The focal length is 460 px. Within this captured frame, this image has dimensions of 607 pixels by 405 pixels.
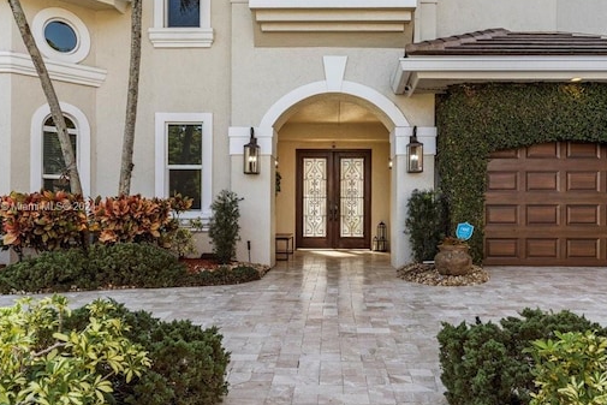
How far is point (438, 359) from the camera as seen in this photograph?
3.95 m

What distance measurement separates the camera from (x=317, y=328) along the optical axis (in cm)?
500

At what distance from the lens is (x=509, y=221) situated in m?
8.90

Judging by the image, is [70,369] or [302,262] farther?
[302,262]

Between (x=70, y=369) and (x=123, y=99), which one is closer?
(x=70, y=369)

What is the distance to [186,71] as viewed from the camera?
31.9 feet

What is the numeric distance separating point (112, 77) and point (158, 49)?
1128 mm

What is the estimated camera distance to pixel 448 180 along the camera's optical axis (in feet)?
28.5

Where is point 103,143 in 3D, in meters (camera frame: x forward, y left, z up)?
(9.87, 4.15, 1.22)

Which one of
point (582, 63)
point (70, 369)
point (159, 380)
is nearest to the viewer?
point (70, 369)

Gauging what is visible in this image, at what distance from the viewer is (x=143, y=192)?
9919 mm

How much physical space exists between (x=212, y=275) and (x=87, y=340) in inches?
218

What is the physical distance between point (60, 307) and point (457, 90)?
779 cm

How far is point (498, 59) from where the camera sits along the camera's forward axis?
25.6 feet

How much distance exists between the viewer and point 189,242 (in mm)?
9142

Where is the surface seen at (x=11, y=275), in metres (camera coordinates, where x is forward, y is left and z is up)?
(6.94, 4.24, -1.07)

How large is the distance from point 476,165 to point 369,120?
173 inches

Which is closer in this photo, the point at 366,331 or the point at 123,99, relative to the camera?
the point at 366,331

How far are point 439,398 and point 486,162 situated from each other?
6359 mm

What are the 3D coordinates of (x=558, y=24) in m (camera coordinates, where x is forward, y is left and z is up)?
(9.60, -5.45, 3.80)

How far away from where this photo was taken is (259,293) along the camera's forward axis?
22.7 feet

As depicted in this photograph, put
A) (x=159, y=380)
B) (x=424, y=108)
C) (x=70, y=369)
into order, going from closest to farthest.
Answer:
1. (x=70, y=369)
2. (x=159, y=380)
3. (x=424, y=108)

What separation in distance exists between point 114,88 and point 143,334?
8130 mm
